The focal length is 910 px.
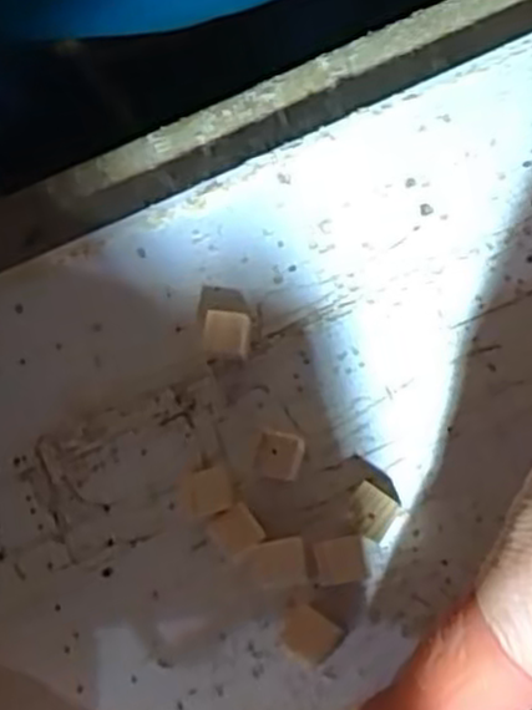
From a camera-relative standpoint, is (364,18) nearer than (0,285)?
No

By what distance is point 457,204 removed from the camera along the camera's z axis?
224mm

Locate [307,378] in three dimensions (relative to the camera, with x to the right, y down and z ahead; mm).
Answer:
(10, 5, 224)

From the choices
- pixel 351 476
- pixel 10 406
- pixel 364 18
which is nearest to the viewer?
pixel 351 476

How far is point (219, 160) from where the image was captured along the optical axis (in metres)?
0.260

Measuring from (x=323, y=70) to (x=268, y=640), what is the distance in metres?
0.156

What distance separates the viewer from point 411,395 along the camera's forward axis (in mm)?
217

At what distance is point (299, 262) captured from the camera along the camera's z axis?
0.756 ft

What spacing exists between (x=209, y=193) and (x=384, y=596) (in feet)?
0.362

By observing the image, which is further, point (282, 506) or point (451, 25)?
point (451, 25)

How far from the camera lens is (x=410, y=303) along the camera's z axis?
22.2cm

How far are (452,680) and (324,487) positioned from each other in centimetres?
6.0

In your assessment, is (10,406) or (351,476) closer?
(351,476)

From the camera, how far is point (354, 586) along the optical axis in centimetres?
21.1

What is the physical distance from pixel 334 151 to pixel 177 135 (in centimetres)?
5.4

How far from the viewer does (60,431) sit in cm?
23.4

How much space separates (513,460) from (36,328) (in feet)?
0.412

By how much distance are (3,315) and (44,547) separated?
2.39 inches

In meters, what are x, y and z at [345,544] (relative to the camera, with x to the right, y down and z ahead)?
(0.018, 0.042, 0.204)

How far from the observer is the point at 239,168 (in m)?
0.238

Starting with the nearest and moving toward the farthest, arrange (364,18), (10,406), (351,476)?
(351,476)
(10,406)
(364,18)

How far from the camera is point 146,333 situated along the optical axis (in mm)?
235

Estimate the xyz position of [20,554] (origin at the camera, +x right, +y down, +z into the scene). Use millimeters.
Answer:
(-59, 48, 231)
